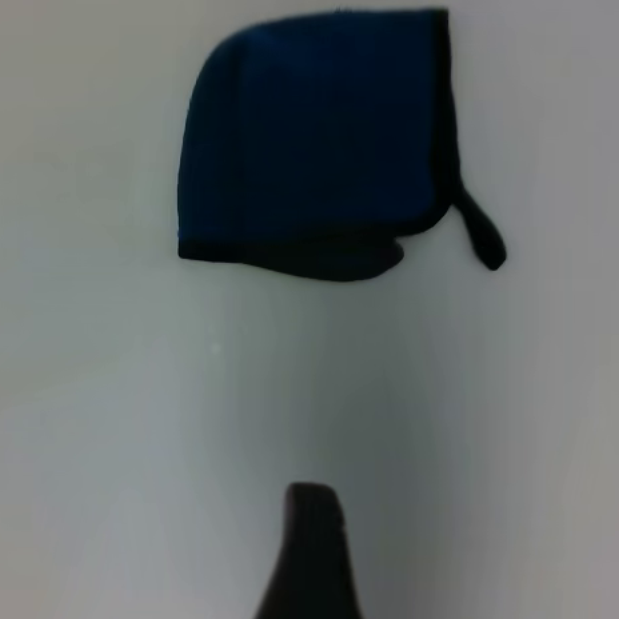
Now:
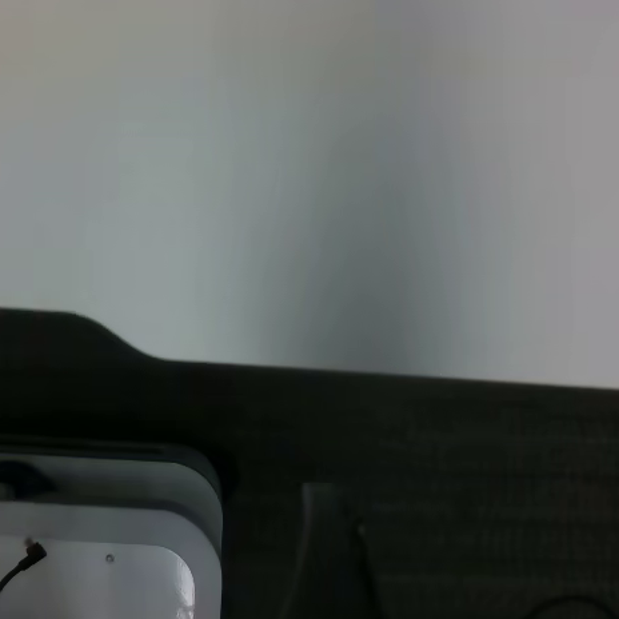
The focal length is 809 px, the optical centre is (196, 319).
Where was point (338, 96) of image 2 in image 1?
[330, 465]
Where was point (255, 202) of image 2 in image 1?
[236, 594]
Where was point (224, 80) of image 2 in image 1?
[196, 448]
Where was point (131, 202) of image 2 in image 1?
[84, 597]
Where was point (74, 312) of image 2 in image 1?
out of view
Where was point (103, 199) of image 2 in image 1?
[50, 594]
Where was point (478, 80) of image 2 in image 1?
[494, 446]
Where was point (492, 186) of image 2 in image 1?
[523, 572]
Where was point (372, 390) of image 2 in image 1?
out of view
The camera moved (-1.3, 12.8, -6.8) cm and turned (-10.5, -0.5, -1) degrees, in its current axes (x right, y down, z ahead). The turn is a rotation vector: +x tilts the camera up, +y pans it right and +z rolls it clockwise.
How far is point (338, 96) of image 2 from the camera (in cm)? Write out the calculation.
Match in image 1: (330, 465)
Lens distortion: small
Without the rotation = (330, 465) rotated by (10.5, 0.5, 1) degrees = (334, 318)
Shift in y = 318 − 96 = 222 px
Pixels from centre = 318 − 319 = -1 px
Depth = (focal length × move down − pixels from centre × move ahead) ÷ shift = (809 × 12.8 − (-1) × (-6.8)) ÷ 222 = (10355.2 − 6.8) ÷ 222 = 10348.4 ÷ 222 = 46.6 cm
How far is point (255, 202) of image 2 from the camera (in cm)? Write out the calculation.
Match in image 1: (236, 594)
Lens distortion: small
Without the rotation = (236, 594) rotated by (10.5, 0.5, 1) degrees = (238, 437)
Shift in y = 437 − 202 = 235 px
Pixels from centre = 437 − 319 = 118 px
Depth = (focal length × move down − pixels from centre × move ahead) ÷ shift = (809 × 12.8 − 118 × (-6.8)) ÷ 235 = (10355.2 − (-802.4)) ÷ 235 = 11157.6 ÷ 235 = 47.5 cm
